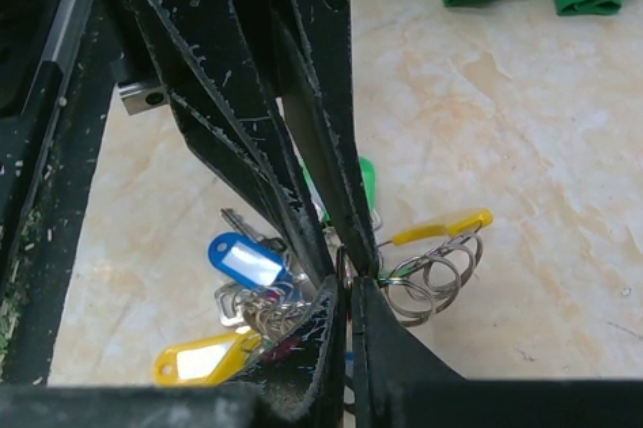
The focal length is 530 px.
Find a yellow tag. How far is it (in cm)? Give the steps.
Pixel: (207, 362)
Edges: (155, 374), (250, 352)
Size in pixels = sqrt((250 - 155)**2 + (374 - 352)**2) = 98 px
Physical size ~ 4.8 cm
Depth = focal length * physical size / size in pixels = 530 * 4.8 / 98 = 26.0 cm
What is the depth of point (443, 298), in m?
0.27
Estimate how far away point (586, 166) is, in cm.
32.3
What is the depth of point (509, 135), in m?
0.33
